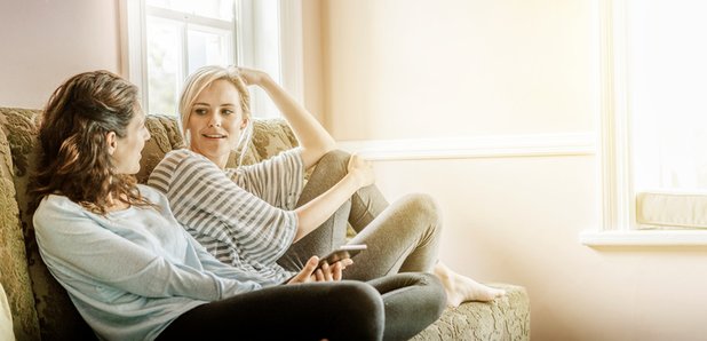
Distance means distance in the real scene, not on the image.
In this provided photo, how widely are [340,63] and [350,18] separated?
0.18 meters

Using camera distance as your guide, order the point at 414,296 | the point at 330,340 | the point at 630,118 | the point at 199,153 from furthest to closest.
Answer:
the point at 630,118 → the point at 199,153 → the point at 414,296 → the point at 330,340

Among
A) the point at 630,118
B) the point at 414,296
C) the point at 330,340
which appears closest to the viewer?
the point at 330,340

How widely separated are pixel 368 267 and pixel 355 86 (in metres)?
1.52

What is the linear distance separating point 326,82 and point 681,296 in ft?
5.19

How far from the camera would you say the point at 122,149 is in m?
2.08

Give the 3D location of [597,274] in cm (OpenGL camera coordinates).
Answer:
(86, -36, -341)

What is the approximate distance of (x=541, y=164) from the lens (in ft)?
11.4

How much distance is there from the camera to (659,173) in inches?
136

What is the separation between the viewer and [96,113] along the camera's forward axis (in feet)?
6.60

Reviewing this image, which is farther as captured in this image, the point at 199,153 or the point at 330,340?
the point at 199,153

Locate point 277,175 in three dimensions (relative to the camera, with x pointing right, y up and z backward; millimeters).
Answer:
(-211, -14, -2703)

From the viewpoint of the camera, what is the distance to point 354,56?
3861mm

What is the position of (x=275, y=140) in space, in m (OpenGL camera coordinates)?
(-0.24, 0.09, -3.00)

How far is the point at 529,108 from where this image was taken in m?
3.49

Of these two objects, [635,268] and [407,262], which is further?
[635,268]

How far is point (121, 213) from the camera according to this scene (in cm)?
201

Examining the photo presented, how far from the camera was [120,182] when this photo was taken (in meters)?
2.07

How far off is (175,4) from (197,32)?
0.14 meters

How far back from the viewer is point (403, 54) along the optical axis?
147 inches

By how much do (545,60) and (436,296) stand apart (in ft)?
4.92

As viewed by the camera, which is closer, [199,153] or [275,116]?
[199,153]

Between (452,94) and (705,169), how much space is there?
3.08ft
